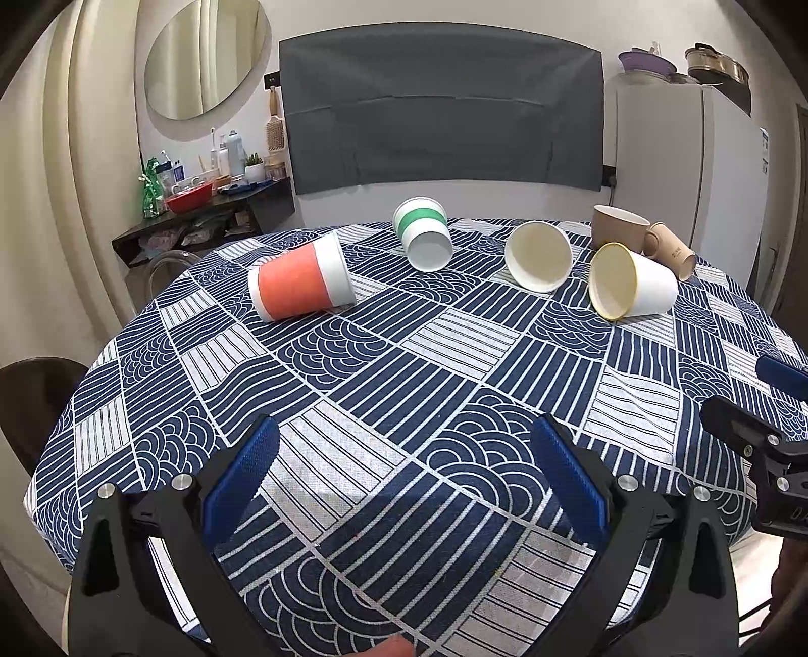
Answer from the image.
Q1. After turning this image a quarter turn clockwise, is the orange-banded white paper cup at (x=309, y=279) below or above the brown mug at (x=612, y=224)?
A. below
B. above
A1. B

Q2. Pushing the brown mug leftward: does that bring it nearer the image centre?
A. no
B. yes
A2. B

